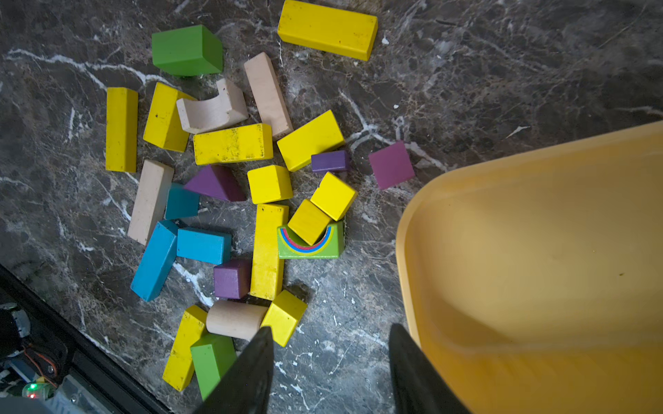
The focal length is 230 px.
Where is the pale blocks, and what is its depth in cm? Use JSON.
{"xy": [267, 93], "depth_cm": 22.8}
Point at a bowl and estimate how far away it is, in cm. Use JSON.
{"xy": [538, 250], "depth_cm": 19.1}
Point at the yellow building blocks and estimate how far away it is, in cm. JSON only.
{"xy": [232, 144], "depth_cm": 22.9}
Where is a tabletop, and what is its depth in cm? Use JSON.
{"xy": [466, 71], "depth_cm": 20.1}
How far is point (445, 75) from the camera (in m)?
0.205
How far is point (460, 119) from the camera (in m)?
0.204
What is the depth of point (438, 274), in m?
0.210
